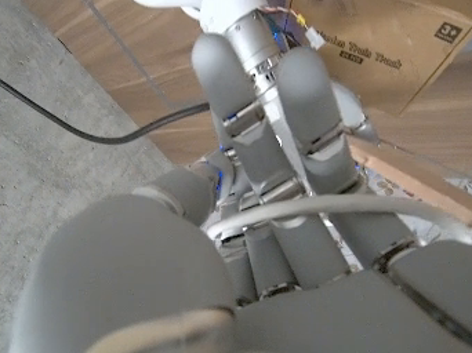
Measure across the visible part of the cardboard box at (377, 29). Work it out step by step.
True size ≈ 20.3 cm
Edge pixels: (289, 0), (455, 55)
Size in the image = √((455 − 289)² + (55 − 0)²) = 175 px
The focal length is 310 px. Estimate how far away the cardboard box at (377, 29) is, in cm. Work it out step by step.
Depth = focal length × true size ÷ size in the image = 310 × 20.3 ÷ 175 = 36.0 cm
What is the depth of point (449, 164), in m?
0.57
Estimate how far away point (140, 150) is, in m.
1.05
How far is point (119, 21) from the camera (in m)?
0.63
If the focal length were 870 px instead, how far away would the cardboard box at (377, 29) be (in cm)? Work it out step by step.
Depth = focal length × true size ÷ size in the image = 870 × 20.3 ÷ 175 = 100.9 cm
